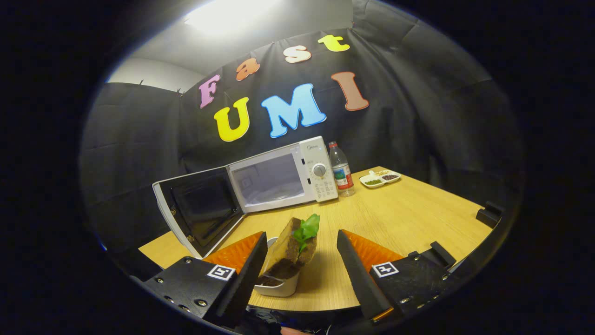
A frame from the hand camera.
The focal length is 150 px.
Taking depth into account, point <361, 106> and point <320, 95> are 24 centimetres apart.
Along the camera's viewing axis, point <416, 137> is 67 centimetres out.
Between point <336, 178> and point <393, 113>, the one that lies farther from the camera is point <393, 113>.
